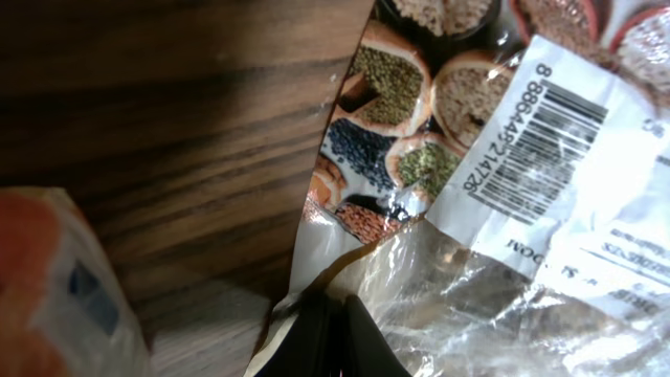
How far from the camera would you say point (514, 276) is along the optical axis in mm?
105

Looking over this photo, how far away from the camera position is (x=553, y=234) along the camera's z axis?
0.328 feet

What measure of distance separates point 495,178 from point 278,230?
2.30 inches

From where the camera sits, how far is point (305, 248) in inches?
3.24

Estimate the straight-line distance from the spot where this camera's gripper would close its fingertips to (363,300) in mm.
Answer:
10

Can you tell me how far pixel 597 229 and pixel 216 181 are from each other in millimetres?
108

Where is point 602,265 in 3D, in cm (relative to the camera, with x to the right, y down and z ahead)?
(8.2, 2.4, 10.4)

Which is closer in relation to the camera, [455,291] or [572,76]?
[572,76]

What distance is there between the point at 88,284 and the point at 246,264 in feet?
0.095

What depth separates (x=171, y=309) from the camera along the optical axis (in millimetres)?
69

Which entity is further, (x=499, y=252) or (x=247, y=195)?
(x=499, y=252)

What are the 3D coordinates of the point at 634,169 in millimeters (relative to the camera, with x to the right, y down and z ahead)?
(82, -6, 93)

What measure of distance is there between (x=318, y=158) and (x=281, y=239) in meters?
0.020

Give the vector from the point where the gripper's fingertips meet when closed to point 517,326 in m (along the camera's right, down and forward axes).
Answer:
(0.063, 0.013, 0.019)

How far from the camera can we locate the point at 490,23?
75 millimetres

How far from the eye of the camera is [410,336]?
0.360ft

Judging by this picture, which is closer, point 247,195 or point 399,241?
point 247,195

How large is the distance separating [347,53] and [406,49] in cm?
1.5

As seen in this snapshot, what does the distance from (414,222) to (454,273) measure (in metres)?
0.024

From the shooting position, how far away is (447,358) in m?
0.116

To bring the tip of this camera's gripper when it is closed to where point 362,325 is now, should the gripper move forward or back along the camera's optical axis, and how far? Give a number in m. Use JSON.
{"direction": "back", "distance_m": 0.023}

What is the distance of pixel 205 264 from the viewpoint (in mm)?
68

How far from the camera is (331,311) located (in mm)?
84

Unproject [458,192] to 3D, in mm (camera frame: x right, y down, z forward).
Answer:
(33, 1, 91)

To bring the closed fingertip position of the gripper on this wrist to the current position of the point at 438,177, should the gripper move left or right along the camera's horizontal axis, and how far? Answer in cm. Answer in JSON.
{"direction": "right", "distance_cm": 2.7}
